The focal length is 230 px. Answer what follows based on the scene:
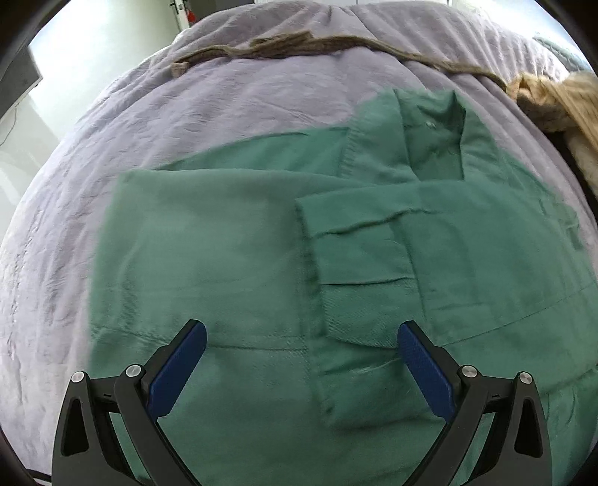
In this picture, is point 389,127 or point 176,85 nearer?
point 389,127

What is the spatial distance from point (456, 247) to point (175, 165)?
8.29 inches

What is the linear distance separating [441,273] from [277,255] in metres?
0.10

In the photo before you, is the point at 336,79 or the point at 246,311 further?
the point at 336,79

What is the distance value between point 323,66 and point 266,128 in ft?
0.62

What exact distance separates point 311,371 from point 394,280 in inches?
2.52

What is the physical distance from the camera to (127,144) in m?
0.20

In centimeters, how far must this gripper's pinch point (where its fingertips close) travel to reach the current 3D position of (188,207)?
9.5

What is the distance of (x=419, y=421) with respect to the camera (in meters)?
0.09

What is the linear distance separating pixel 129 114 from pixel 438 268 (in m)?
0.45

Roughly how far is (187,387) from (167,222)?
9.9 centimetres

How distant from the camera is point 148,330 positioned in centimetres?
10.4

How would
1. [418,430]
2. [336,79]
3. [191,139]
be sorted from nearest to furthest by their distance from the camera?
[418,430]
[191,139]
[336,79]

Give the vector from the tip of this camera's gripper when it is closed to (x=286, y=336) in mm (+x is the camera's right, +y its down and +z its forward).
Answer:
(-6, 6, -21)

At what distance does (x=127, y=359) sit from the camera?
0.10m

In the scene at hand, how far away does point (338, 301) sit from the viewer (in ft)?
0.38

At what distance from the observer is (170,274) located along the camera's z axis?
0.385 feet

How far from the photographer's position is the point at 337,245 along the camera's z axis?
0.405ft

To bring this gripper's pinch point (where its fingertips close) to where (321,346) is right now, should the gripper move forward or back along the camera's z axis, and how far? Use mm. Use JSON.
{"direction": "back", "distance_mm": 23}

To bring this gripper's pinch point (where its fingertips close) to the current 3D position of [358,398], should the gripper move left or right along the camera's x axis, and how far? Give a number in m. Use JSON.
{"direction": "right", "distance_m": 0.030}

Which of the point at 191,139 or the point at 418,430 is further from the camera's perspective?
the point at 191,139

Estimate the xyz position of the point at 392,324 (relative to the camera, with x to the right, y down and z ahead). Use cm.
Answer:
(4.8, 3.7, 10.8)

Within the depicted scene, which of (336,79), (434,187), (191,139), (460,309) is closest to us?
(460,309)

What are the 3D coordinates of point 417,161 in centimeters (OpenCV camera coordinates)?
(9.4, -7.4, 15.6)

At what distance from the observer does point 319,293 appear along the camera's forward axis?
117 millimetres

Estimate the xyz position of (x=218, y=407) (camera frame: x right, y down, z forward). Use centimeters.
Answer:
(-4.0, 7.7, 9.2)

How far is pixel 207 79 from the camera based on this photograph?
0.846ft
